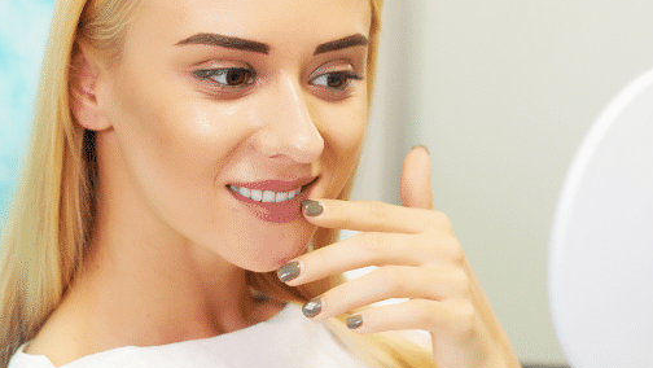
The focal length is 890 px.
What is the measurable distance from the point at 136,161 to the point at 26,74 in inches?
12.7

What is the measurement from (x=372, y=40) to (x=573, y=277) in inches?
12.3

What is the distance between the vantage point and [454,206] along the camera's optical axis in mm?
1658

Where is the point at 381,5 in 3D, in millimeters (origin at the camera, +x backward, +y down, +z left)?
(-774, -155, -48)

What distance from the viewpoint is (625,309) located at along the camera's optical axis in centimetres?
64

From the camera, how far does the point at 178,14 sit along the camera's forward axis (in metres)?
0.66

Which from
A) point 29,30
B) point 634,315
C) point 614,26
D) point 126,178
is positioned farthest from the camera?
point 614,26

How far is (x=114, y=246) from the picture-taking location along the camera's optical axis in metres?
0.80

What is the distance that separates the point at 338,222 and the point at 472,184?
0.99m

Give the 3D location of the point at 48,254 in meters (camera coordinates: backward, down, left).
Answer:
(-0.79, 0.06, 0.25)

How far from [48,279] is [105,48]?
224mm

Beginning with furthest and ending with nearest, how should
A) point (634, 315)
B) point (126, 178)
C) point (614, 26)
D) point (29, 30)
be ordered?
point (614, 26), point (29, 30), point (126, 178), point (634, 315)

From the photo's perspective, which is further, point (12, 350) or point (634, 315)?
point (12, 350)

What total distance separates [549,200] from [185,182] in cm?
108

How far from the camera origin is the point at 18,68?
37.6 inches

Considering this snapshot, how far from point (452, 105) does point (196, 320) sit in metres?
0.92

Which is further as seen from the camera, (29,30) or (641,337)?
(29,30)

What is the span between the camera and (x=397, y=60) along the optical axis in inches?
62.8

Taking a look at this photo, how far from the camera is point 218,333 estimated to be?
2.82 ft

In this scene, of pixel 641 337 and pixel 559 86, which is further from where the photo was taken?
pixel 559 86

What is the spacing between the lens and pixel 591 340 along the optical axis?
2.02 ft

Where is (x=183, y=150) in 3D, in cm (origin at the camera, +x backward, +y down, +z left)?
(-66, -2, 11)

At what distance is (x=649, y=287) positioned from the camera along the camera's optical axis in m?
0.66
